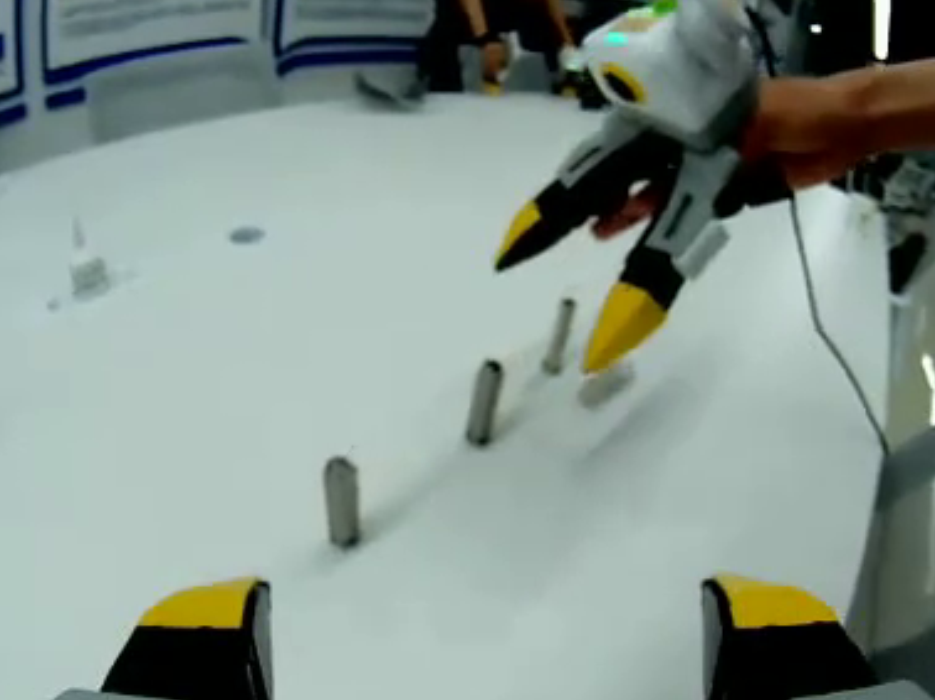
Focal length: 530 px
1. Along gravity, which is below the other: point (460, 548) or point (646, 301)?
Point (460, 548).
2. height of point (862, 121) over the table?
23.4 centimeters.
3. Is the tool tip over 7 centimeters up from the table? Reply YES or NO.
YES.
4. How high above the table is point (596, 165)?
15.7 centimeters.
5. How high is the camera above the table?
23.1 centimeters.
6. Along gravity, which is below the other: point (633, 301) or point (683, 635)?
Point (683, 635).
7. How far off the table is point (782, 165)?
19.1 centimeters.
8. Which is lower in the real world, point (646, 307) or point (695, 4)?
Point (646, 307).
